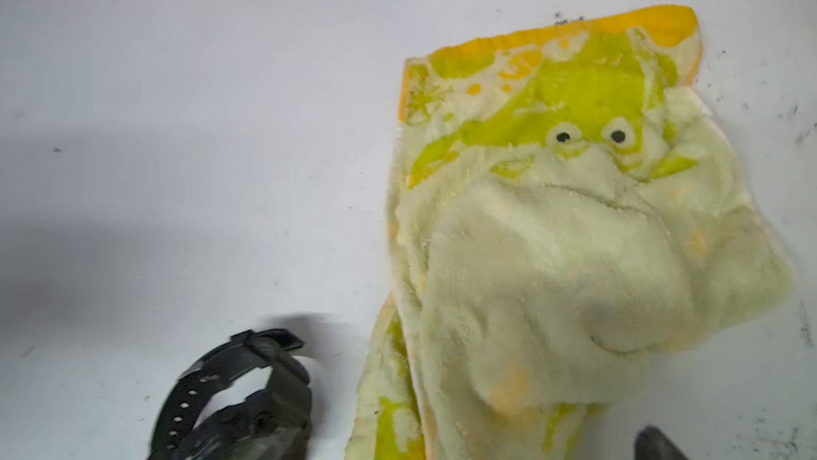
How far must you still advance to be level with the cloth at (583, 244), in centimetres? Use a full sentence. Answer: Looking down the gripper's axis, the fingertips are behind the cloth at (583, 244) by 12.9 cm.
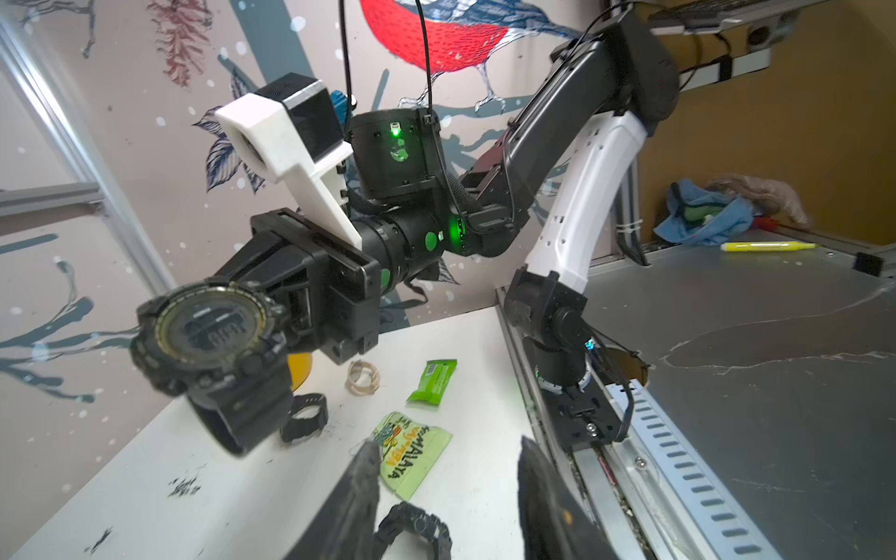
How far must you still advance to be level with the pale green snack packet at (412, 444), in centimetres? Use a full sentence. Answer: Looking down the gripper's axis, the fingertips are behind the pale green snack packet at (412, 444) by 19.9 cm.
